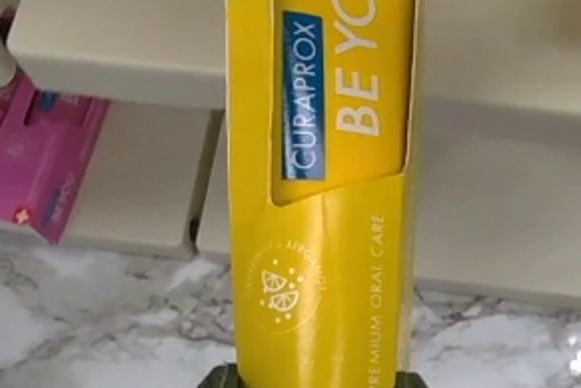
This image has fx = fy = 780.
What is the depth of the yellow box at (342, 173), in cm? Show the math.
Physical size ≈ 3.1 cm
Endpoints: (230, 173), (412, 173)
Size in pixels = 412 − 230 = 182 px
Depth = focal length × physical size / size in pixels = 780 × 3.1 / 182 = 13.3 cm
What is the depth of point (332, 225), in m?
0.129
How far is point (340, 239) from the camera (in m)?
0.130
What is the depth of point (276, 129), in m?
0.128
